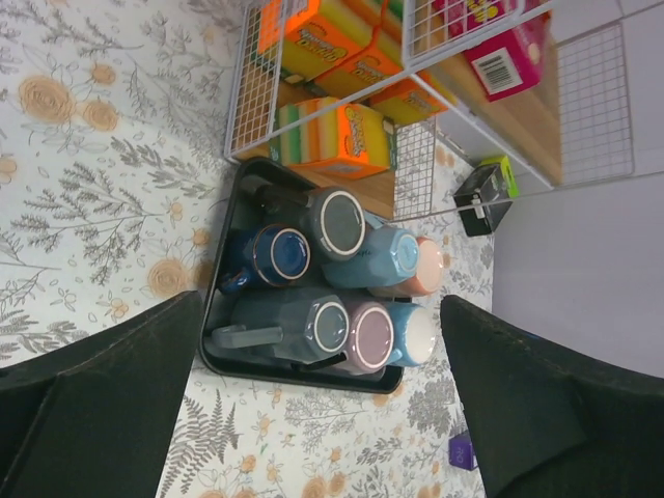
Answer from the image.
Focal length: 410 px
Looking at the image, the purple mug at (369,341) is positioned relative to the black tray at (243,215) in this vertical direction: down.
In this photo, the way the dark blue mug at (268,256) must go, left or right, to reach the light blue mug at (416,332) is right.
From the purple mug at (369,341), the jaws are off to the left as seen in the photo.
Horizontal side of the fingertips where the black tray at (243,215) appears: left
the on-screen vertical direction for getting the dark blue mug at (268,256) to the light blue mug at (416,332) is down
